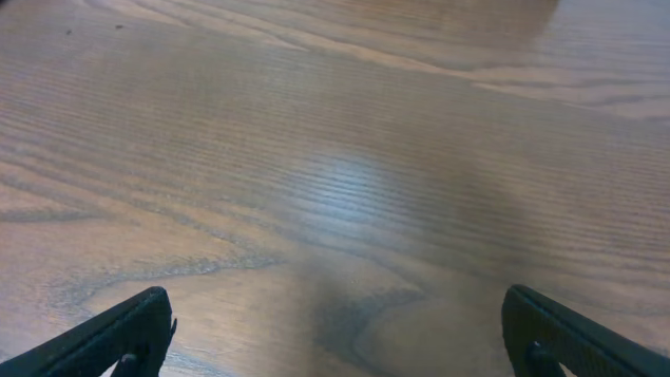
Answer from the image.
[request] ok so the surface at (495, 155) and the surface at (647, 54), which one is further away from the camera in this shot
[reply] That would be the surface at (647, 54).
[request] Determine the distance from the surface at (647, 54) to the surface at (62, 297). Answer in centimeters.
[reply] My estimate is 49.9 centimetres.
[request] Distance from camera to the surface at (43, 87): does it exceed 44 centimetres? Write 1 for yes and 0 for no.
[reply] 0
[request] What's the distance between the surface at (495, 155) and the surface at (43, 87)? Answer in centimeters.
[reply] Around 32.7 centimetres.
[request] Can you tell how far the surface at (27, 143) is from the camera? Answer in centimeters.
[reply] 21.6 centimetres from the camera.
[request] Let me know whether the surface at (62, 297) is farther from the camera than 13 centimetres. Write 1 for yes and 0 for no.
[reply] 1
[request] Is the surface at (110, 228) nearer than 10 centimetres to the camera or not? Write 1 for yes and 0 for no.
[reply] 0
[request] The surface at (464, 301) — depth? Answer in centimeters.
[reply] The depth is 19.0 centimetres.
